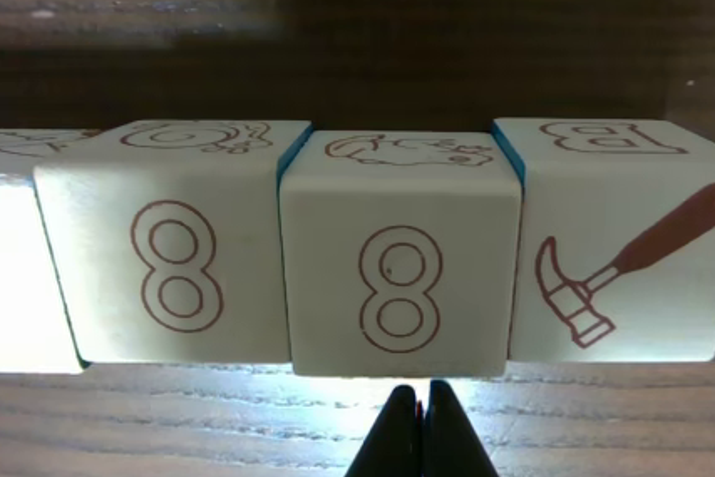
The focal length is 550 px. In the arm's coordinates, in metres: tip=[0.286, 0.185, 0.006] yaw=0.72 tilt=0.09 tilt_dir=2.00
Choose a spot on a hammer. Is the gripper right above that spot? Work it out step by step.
Hammer: at (628, 250)
Where the gripper would land: (409, 369)
Gap right in the picture ≈ 0.028 m
Gap up in the picture ≈ 0.039 m
Picture right, in the arm's axes = (cos(yaw), sin(yaw)) = (cos(0.72), sin(0.72)) = (0.752, 0.659)
Picture up, in the arm's axes = (-sin(yaw), cos(yaw)) = (-0.659, 0.752)
Move = gap right * picture right + gap up * picture up = 0.028 * (0.752, 0.659) + 0.039 * (-0.659, 0.752) = (-0.005, 0.048) m
Target = tip + move = (0.286, 0.185) + (-0.005, 0.048) = (0.281, 0.233) m
Distance to move = sqrt((-0.005)^2 + 0.048^2) = 0.048 m
Lined up (within 0.02 m)? 0.048 >= 0.02, so no
